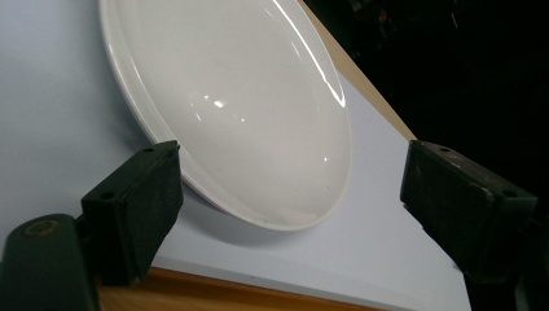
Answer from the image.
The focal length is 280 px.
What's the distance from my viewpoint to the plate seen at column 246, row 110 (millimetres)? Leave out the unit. 177
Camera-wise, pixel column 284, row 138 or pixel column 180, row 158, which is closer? pixel column 180, row 158
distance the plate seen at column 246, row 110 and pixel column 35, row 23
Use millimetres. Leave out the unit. 105
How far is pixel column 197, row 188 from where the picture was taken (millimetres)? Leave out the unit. 120
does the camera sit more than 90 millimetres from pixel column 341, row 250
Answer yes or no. yes
